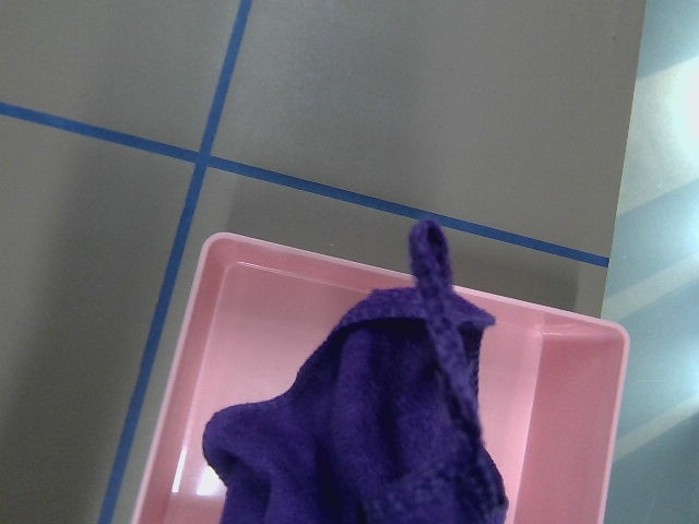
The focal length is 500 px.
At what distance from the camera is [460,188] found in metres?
0.48

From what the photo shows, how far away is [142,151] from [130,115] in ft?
0.11

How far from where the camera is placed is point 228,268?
43.2 cm

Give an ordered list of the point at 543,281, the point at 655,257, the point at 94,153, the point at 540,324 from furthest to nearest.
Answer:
the point at 655,257 > the point at 543,281 > the point at 540,324 > the point at 94,153

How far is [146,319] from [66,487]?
14.4 centimetres

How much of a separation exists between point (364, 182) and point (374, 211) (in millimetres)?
28

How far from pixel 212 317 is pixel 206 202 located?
0.327 feet

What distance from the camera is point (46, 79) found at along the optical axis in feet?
1.39

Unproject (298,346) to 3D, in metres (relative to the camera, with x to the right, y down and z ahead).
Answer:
(-0.045, 0.075, 0.440)

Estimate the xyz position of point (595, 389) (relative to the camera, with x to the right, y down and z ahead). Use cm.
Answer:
(19.8, 10.5, 40.9)

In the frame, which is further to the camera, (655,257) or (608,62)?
(655,257)

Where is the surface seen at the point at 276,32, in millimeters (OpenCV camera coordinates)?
(-68, -210, 465)

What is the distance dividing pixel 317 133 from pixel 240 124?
0.07 metres

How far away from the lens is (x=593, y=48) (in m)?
0.53

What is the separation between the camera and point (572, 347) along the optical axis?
0.45 meters

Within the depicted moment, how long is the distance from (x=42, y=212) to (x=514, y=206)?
422mm

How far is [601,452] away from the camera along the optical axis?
38.8cm

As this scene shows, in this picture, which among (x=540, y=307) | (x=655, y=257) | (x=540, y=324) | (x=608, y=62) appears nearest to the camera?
(x=540, y=307)

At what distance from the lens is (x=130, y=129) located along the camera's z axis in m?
0.43

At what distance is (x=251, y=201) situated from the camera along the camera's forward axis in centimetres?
44.7

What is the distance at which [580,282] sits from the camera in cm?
49.9

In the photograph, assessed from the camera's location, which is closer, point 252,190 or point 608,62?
point 252,190
